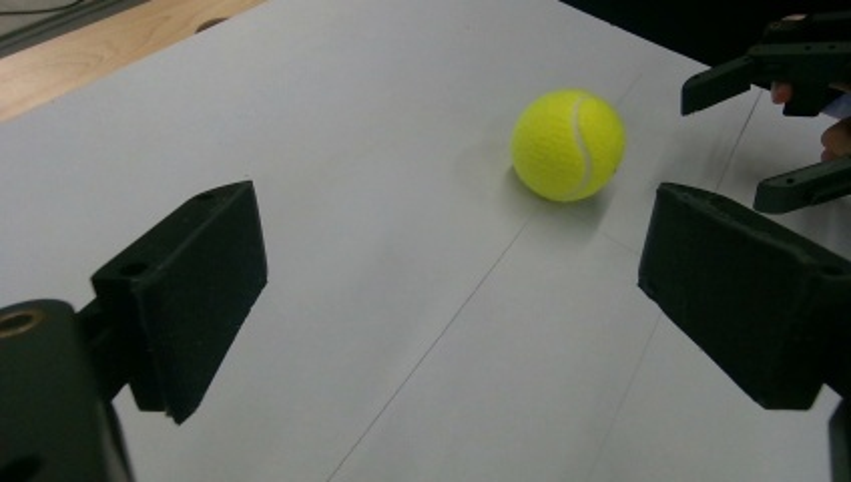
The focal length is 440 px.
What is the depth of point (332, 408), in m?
0.199
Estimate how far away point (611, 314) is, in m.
0.245
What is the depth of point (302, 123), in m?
0.301
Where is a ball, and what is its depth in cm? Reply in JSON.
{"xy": [569, 143], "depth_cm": 23.9}
